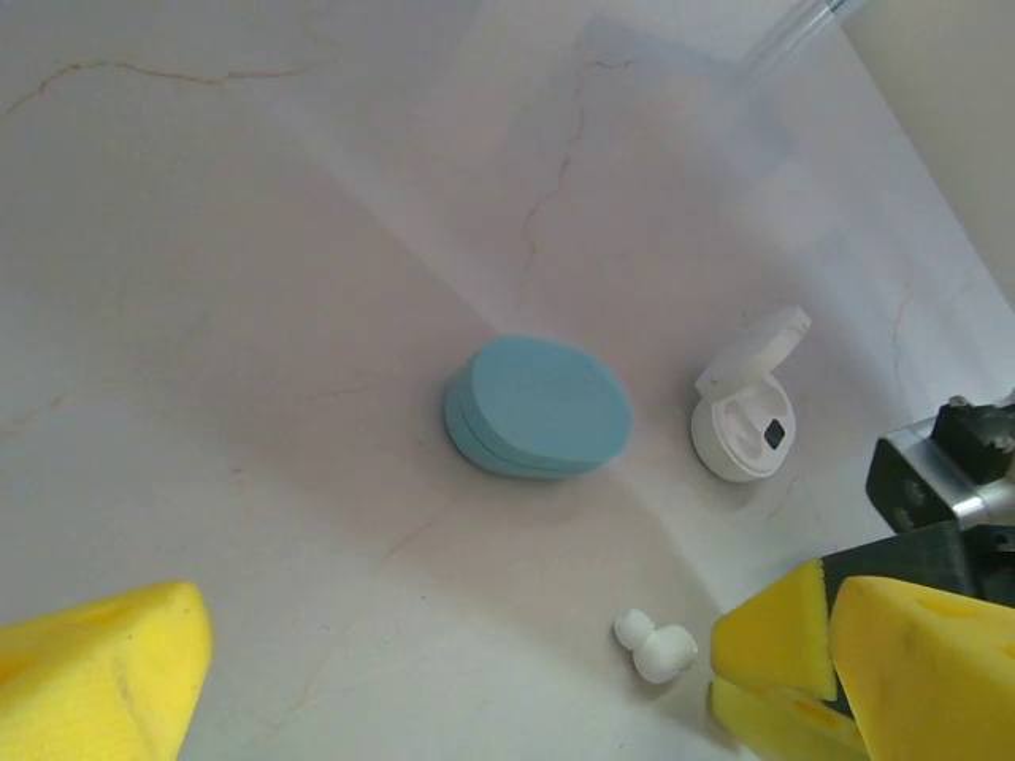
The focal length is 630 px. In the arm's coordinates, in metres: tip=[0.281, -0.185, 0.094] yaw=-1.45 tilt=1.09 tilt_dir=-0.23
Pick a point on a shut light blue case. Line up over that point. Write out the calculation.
Shut light blue case: at (538, 406)
Going straight down, the gripper lands at: (344, 664)
Offset right in the image ≈ 0.041 m
Offset up in the image ≈ 0.070 m
Image right, in the arm's axes = (cos(yaw), sin(yaw)) = (cos(-1.45), sin(-1.45)) = (0.121, -0.993)
Image up, in the arm's axes = (-sin(yaw), cos(yaw)) = (0.993, 0.121)
Move = offset right × image right + offset up × image up = 0.041 × (0.121, -0.993) + 0.070 × (0.993, 0.121) = (0.074, -0.032) m
Target = tip + move = (0.281, -0.185) + (0.074, -0.032) = (0.355, -0.217) m
Length of the move = √(0.074² + (-0.032)²) = 0.081 m
Lined up already (within 0.02 m)? 0.081 ≥ 0.02, so no
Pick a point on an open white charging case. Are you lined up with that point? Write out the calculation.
Open white charging case: at (746, 420)
Going straight down, the gripper lands at: (344, 664)
Offset right in the image ≈ 0.145 m
Offset up in the image ≈ 0.094 m
Image right, in the arm's axes = (cos(yaw), sin(yaw)) = (cos(-1.45), sin(-1.45)) = (0.121, -0.993)
Image up, in the arm's axes = (-sin(yaw), cos(yaw)) = (0.993, 0.121)
Move = offset right × image right + offset up × image up = 0.145 × (0.121, -0.993) + 0.094 × (0.993, 0.121) = (0.111, -0.133) m
Target = tip + move = (0.281, -0.185) + (0.111, -0.133) = (0.392, -0.318) m
Length of the move = √(0.111² + (-0.133)²) = 0.173 m
Lined up (within 0.02 m)? 0.173 ≥ 0.02, so no
